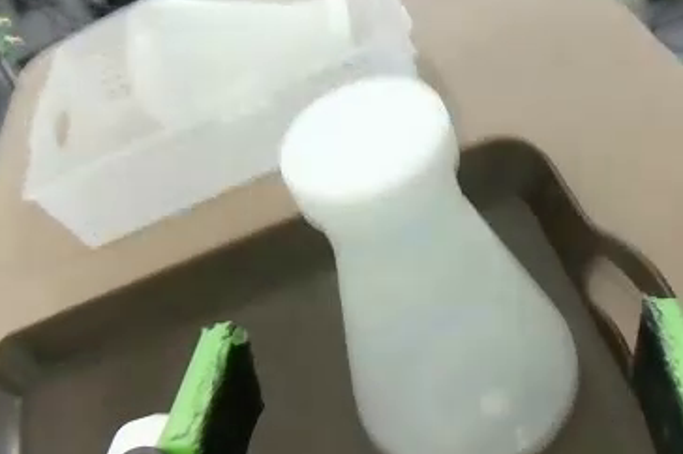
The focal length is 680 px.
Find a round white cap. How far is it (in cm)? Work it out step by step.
Location: (370, 141)
Edges: (282, 176), (447, 114)
Size in pixels = sqrt((447 - 282)^2 + (176 - 114)^2) = 176 px
True size: about 4.9 cm
Depth = focal length * true size / size in pixels = 680 * 4.9 / 176 = 18.9 cm
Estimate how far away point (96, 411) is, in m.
0.353
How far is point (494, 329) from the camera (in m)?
0.233
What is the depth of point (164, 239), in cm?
44.3
